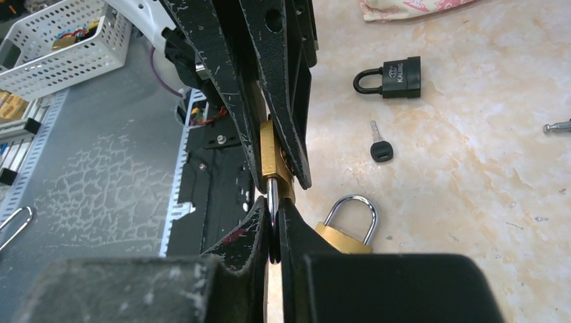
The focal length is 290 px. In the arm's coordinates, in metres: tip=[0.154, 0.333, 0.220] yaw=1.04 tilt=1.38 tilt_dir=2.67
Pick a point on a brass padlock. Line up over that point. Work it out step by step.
Brass padlock: at (345, 243)
Where the gripper would land: (277, 203)
Gap right in the image: about 0.018 m
Gap up in the image: about 0.022 m, after correcting for the viewing angle (in raw pixels, the point is below the landing spot)
Image right, in the arm's axes = (cos(yaw), sin(yaw)) = (cos(1.04), sin(1.04)) = (0.506, 0.862)
Image up, in the arm's axes = (-sin(yaw), cos(yaw)) = (-0.862, 0.506)
Move = gap right * image right + gap up * image up = 0.018 * (0.506, 0.862) + 0.022 * (-0.862, 0.506) = (-0.010, 0.027) m
New position = tip + move = (0.154, 0.333) + (-0.010, 0.027) = (0.144, 0.360) m
Distance to move = sqrt((-0.010)^2 + 0.027^2) = 0.029 m
Already lined up (within 0.02 m)? 0.029 >= 0.02, so no
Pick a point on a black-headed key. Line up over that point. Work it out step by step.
Black-headed key: at (381, 148)
Where the gripper would land: (277, 203)
Gap right in the image: about 0.073 m
Gap up in the image: about 0.138 m
Image right, in the arm's axes = (cos(yaw), sin(yaw)) = (cos(1.04), sin(1.04)) = (0.506, 0.862)
Image up, in the arm's axes = (-sin(yaw), cos(yaw)) = (-0.862, 0.506)
Move = gap right * image right + gap up * image up = 0.073 * (0.506, 0.862) + 0.138 * (-0.862, 0.506) = (-0.082, 0.133) m
New position = tip + move = (0.154, 0.333) + (-0.082, 0.133) = (0.072, 0.466) m
Distance to move = sqrt((-0.082)^2 + 0.133^2) = 0.156 m
Already lined up (within 0.02 m)? 0.156 >= 0.02, so no
